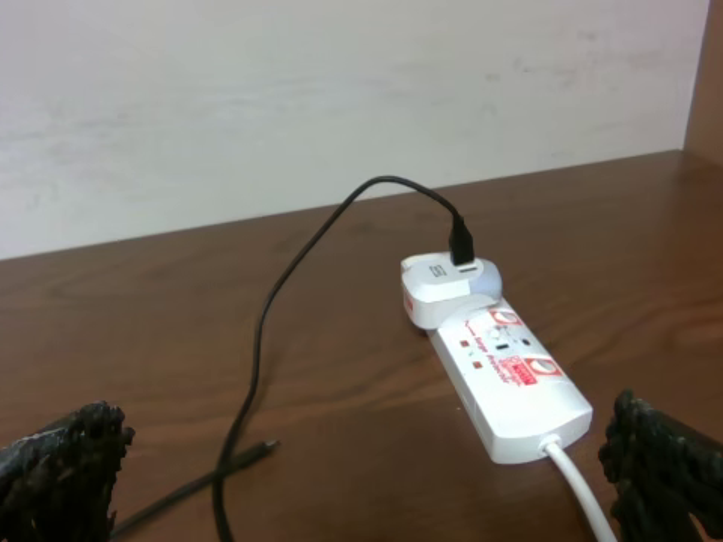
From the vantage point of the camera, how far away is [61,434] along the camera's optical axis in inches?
3.15

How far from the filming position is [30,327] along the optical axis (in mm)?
458

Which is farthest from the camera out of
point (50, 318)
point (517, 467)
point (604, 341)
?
point (50, 318)

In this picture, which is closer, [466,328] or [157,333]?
[466,328]

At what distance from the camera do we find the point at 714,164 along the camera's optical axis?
23.45 inches

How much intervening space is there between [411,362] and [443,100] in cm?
35.3

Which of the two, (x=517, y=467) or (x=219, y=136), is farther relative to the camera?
(x=219, y=136)

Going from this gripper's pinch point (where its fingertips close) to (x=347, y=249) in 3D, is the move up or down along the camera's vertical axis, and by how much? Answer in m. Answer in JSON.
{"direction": "up", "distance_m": 0.058}

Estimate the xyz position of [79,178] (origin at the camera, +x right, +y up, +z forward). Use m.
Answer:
(-0.320, 0.105, 0.545)

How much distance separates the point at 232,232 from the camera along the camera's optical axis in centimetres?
58.3

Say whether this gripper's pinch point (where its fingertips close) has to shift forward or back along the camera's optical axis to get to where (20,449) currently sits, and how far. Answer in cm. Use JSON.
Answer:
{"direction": "back", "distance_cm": 2.2}

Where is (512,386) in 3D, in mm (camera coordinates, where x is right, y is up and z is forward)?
(89, -68, 289)

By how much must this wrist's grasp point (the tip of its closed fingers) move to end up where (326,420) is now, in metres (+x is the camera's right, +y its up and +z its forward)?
(-0.022, -0.063, 0.224)

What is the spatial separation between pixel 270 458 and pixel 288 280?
20.7cm

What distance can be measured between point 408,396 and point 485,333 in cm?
6.7

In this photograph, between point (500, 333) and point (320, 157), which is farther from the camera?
point (320, 157)

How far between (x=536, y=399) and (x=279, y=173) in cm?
41.2

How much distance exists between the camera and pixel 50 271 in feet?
1.80

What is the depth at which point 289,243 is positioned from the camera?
542mm

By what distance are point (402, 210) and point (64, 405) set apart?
392 mm

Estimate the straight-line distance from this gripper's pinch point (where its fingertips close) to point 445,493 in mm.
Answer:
198

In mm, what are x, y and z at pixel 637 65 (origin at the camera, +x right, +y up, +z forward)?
(340, 253, 600)

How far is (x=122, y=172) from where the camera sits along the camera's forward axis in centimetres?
55.1

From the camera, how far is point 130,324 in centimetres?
44.1

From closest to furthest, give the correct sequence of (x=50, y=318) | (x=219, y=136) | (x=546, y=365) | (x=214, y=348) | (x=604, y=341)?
(x=546, y=365) → (x=604, y=341) → (x=214, y=348) → (x=50, y=318) → (x=219, y=136)

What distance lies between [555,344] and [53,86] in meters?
0.54

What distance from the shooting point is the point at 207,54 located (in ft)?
1.67
